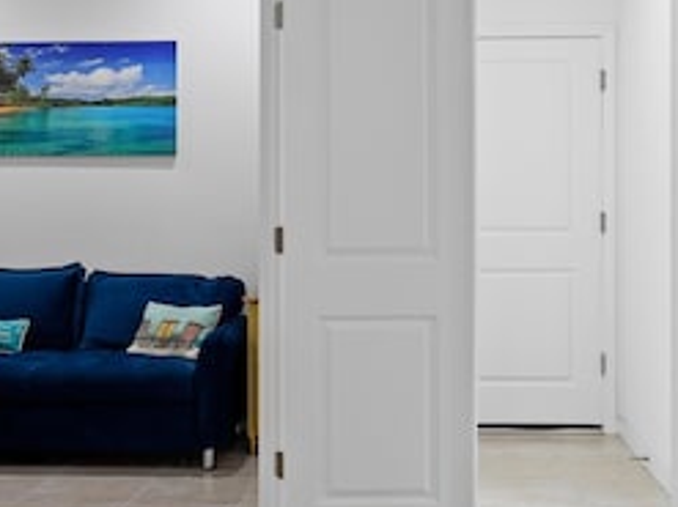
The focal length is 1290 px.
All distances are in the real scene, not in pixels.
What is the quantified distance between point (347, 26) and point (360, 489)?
1.50m

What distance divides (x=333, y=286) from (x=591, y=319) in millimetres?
2979

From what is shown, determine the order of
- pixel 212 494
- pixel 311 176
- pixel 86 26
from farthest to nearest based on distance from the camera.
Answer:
1. pixel 86 26
2. pixel 212 494
3. pixel 311 176

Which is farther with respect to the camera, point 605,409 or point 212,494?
point 605,409

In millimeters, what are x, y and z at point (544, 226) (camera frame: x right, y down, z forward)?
(1090, -147, 6827)

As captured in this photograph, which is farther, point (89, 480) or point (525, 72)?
point (525, 72)

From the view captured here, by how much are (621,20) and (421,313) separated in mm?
3058

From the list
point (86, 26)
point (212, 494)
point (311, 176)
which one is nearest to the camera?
point (311, 176)

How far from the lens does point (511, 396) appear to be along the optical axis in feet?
22.5

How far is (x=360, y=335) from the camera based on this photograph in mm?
4183

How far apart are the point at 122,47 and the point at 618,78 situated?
259 cm

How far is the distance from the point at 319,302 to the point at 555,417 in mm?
2999

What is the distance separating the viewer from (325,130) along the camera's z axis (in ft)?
13.6

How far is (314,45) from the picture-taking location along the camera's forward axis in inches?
163

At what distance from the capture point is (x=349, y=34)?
4.14 metres

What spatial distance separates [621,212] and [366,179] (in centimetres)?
286

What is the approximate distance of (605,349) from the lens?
6.81 metres

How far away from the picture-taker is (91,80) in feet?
22.1

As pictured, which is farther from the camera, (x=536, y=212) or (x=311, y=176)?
(x=536, y=212)

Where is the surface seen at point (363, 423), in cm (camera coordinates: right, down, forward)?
(8, 55, 420)

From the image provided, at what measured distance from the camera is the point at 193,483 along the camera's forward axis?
558 cm

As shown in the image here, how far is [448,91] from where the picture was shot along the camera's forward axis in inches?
164

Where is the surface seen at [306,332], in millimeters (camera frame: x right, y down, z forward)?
(-106, 256, 4184)
